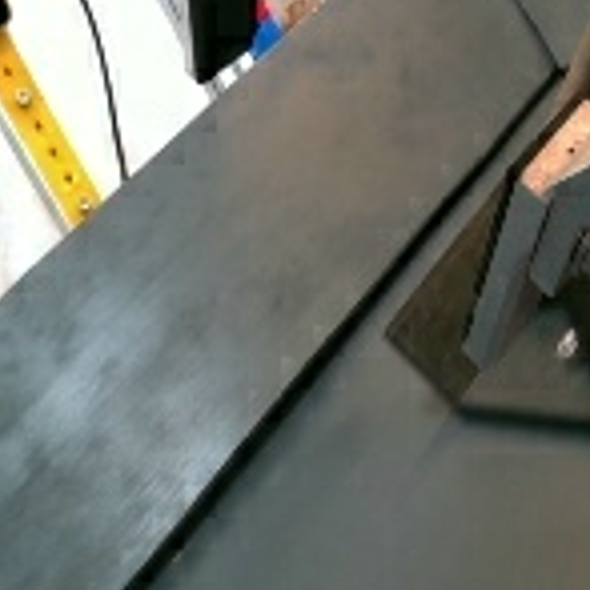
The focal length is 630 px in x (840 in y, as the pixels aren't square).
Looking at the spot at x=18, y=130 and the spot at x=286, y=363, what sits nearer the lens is the spot at x=286, y=363.
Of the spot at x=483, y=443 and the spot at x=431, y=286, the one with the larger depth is the spot at x=431, y=286.
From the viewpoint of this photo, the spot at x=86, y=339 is 422mm away.
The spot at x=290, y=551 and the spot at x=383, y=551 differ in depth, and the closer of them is the spot at x=383, y=551.
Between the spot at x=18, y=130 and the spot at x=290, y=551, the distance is 376mm.
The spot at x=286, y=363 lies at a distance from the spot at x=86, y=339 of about 137mm.
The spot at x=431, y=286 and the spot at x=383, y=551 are 93mm apart.
